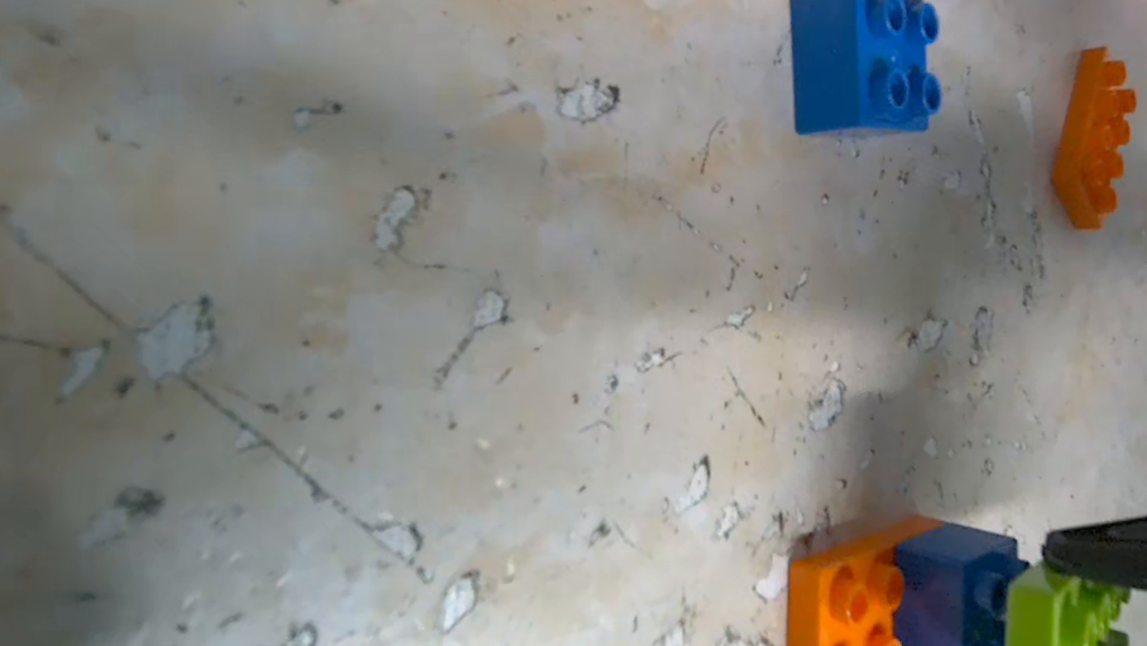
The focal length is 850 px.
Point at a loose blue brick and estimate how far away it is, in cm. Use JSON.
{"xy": [860, 56], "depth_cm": 19.4}
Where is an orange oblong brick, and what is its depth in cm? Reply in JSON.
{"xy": [843, 621], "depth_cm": 19.5}
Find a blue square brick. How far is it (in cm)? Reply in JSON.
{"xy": [954, 615], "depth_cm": 19.9}
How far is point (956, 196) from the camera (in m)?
0.27
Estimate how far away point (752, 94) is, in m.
0.20
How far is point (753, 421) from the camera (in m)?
0.19
